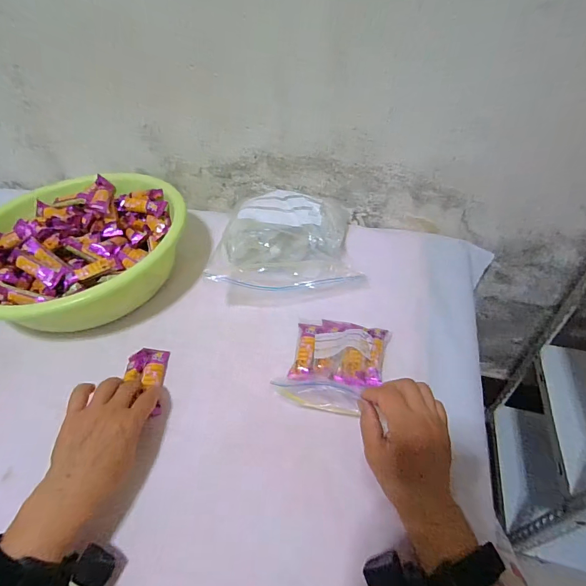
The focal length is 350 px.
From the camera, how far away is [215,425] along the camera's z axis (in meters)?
0.437

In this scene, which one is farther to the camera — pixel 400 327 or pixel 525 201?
pixel 525 201

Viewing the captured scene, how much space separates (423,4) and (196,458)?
62.2 centimetres

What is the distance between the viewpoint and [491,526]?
0.356 metres

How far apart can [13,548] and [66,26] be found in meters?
0.802

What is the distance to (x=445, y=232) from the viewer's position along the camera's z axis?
649 mm

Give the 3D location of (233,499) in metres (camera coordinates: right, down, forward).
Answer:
(-0.063, 0.222, 0.380)

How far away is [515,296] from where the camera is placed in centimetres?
69.5

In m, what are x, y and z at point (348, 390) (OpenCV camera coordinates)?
(0.064, 0.113, 0.410)

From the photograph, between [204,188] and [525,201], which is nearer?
[525,201]

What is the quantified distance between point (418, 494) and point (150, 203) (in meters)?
0.558

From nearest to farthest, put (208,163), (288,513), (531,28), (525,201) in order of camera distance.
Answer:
(288,513) < (531,28) < (525,201) < (208,163)

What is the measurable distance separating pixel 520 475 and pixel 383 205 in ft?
2.082

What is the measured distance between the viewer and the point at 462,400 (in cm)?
43.5

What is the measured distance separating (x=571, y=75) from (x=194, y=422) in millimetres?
665

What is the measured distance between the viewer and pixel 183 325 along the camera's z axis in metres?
0.535

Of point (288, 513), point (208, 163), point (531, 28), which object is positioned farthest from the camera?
point (208, 163)

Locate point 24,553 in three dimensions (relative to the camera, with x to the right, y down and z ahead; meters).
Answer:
(-0.212, 0.205, 0.279)

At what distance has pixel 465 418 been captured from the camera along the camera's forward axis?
41.7cm

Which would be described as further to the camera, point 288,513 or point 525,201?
point 525,201

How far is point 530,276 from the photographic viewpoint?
65.7 centimetres

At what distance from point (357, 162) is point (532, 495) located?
74.0 cm

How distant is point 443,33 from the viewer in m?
0.460
